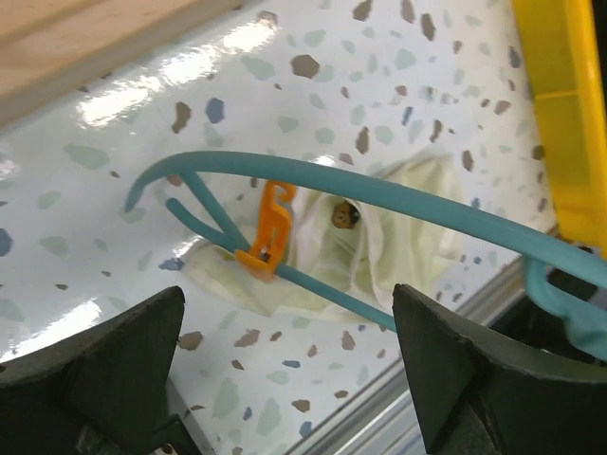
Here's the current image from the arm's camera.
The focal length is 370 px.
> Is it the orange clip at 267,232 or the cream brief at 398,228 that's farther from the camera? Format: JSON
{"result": "cream brief"}
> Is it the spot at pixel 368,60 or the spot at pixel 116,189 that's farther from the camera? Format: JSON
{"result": "spot at pixel 368,60"}
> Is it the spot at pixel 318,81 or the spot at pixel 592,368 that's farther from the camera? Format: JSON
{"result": "spot at pixel 318,81"}
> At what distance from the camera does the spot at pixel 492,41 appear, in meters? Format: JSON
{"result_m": 0.320}
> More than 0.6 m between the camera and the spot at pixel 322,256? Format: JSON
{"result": false}
